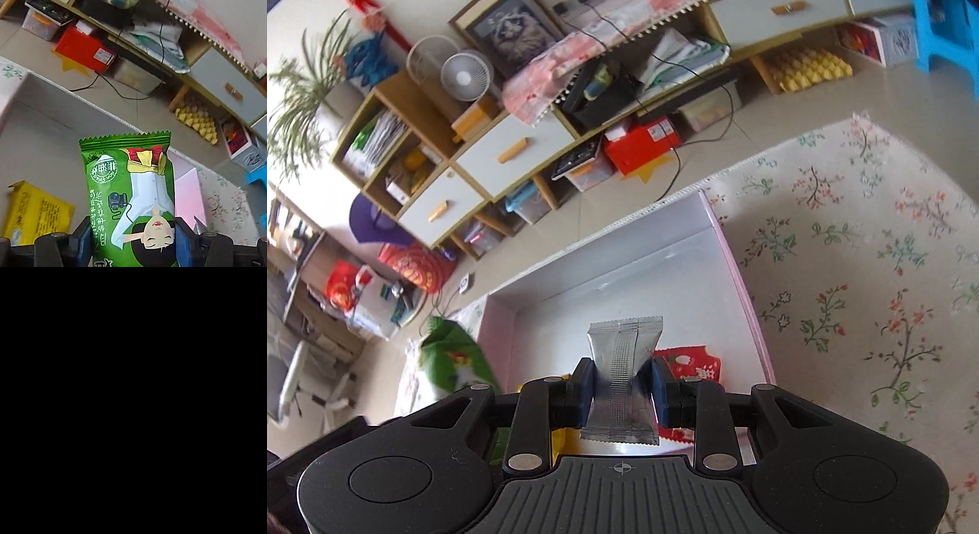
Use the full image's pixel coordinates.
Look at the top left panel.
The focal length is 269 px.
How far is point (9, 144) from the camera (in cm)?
24.6
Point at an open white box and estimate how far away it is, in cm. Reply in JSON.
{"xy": [50, 117], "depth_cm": 29.8}
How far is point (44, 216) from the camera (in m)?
0.21
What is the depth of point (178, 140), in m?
1.16
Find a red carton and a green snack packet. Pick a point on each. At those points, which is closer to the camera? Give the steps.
Red carton: at (86, 48), depth ≈ 97.1 cm
Green snack packet: at (132, 201), depth ≈ 12.9 cm
Comparison: 12.9 < 97.1
Closer: green snack packet
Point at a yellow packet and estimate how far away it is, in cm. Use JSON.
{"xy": [39, 208], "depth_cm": 20.6}
